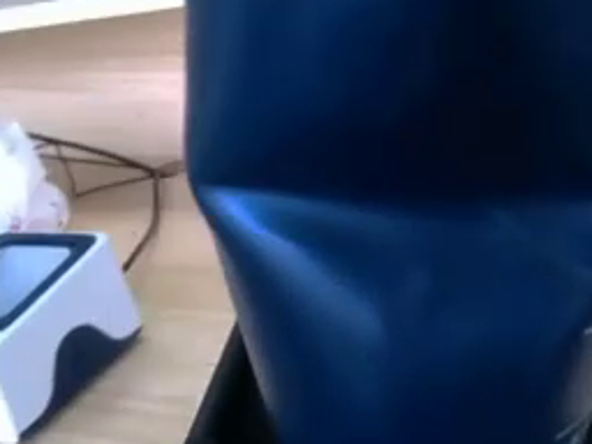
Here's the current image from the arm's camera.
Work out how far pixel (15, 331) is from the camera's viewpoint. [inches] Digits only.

15.3

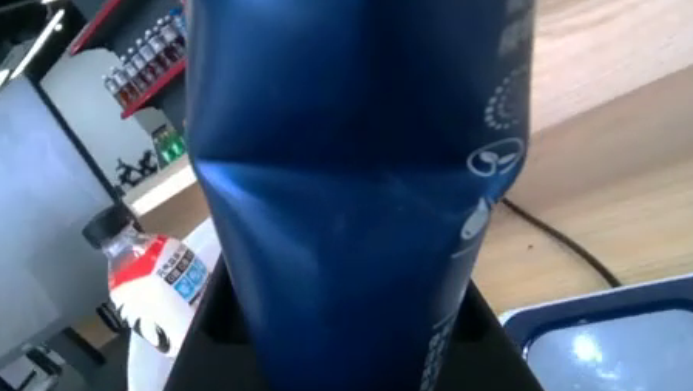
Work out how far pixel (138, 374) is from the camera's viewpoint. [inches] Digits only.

15.2

